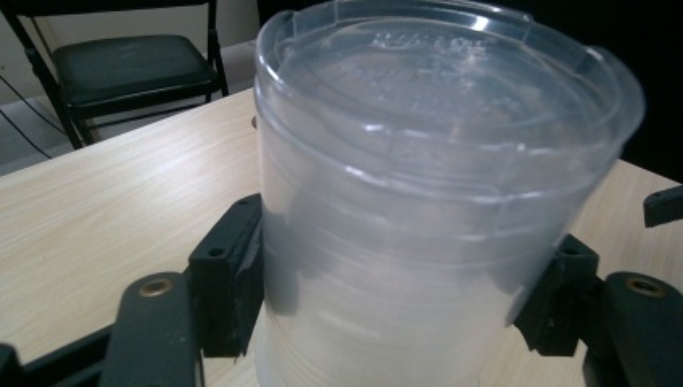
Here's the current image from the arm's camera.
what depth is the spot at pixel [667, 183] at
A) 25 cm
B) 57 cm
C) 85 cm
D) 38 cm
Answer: D
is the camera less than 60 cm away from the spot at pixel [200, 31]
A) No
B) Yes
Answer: A
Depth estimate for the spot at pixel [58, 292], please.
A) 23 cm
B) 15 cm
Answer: A
